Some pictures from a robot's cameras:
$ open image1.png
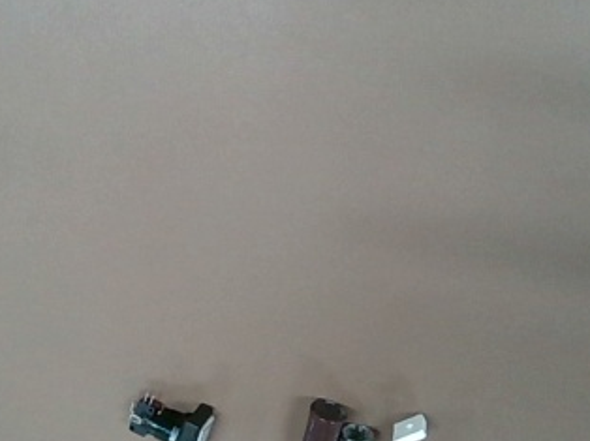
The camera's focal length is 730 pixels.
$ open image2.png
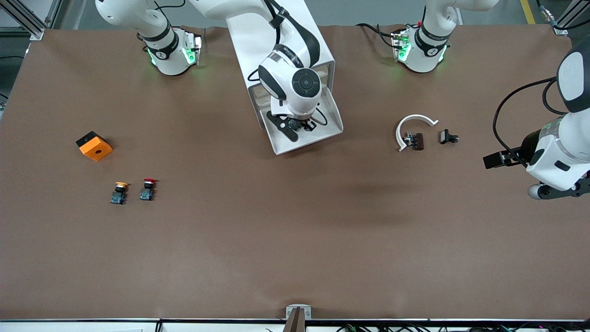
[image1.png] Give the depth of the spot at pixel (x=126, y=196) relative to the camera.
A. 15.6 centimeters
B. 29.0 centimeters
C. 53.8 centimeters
C

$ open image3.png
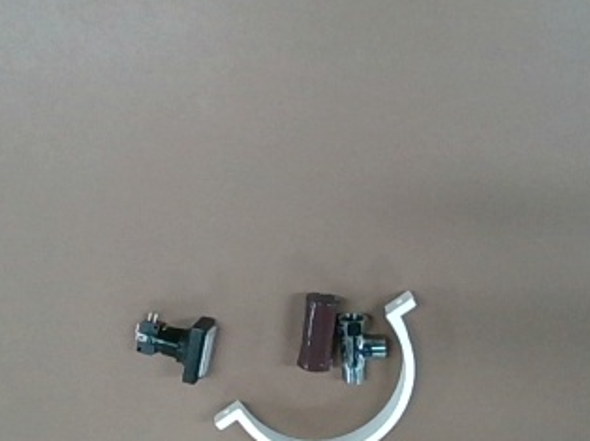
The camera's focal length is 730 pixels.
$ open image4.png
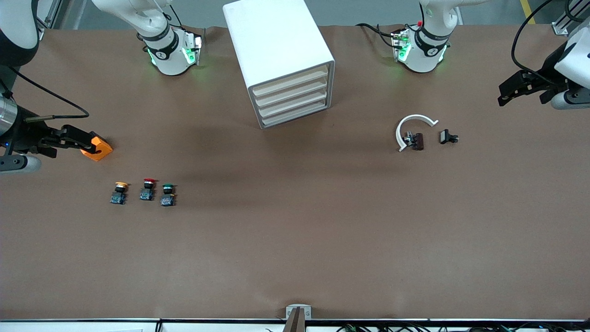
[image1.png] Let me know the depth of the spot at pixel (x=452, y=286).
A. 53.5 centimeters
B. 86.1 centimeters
A

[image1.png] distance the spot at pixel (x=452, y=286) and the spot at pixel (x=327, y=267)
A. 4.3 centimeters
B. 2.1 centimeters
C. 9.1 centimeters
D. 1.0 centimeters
C

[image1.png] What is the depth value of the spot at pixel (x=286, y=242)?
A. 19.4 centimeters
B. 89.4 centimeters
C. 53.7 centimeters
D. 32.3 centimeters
C

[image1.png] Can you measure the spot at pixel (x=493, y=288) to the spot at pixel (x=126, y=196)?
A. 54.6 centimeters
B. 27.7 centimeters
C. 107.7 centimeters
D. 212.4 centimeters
B

